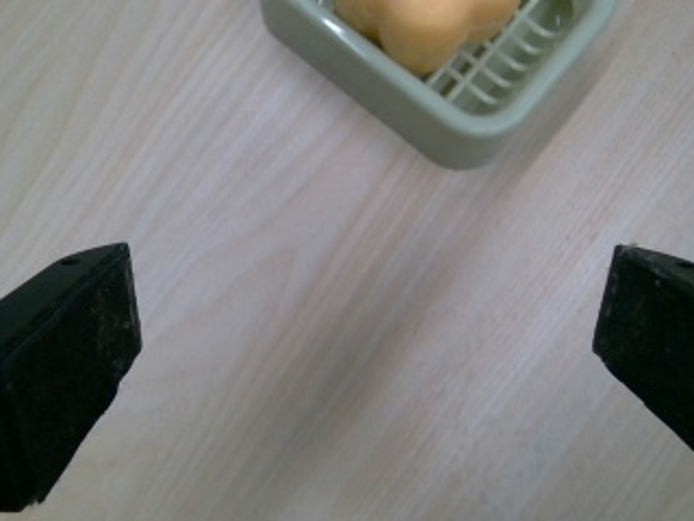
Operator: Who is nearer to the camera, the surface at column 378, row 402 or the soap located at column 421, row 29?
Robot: the soap located at column 421, row 29
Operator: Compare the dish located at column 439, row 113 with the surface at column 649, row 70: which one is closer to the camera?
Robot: the dish located at column 439, row 113
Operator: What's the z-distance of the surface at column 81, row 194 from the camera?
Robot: 194 mm
